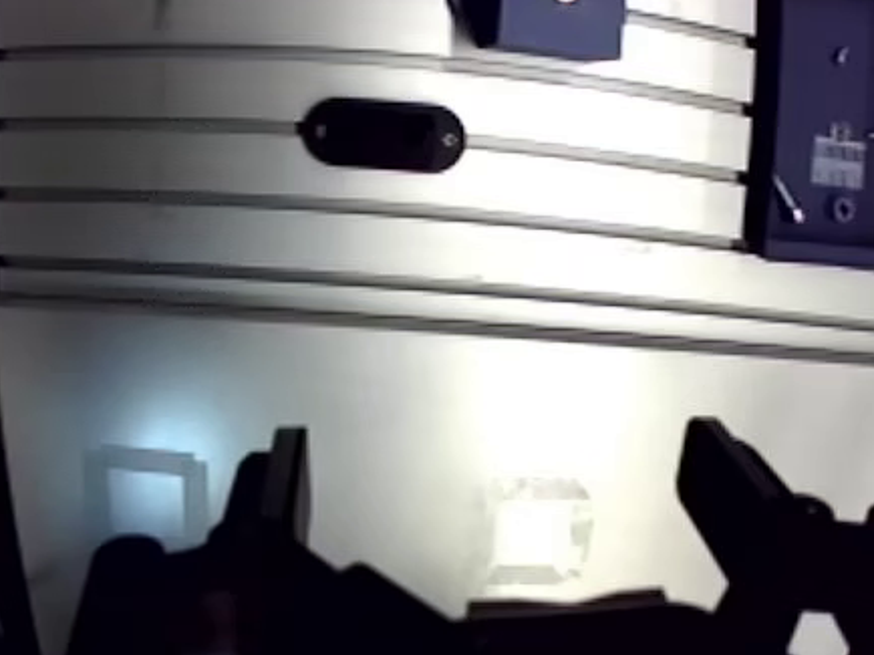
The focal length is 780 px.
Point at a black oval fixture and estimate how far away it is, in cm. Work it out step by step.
Position in the image: (381, 134)
Edge pixels: (296, 128), (465, 141)
Size in the image = √((465 - 296)² + (141 - 128)²) = 169 px
Real size ≈ 10.9 cm
Depth = focal length · real size / size in the image = 780 · 10.9 / 169 = 50.3 cm
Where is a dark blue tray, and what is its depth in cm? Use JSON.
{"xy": [828, 49], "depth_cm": 45.8}
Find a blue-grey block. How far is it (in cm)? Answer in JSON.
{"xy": [520, 19], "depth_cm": 40.1}
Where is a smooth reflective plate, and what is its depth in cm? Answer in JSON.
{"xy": [317, 400], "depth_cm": 54.1}
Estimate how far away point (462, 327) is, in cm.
53.2
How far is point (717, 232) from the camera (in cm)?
51.2
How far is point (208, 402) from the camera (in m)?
0.54
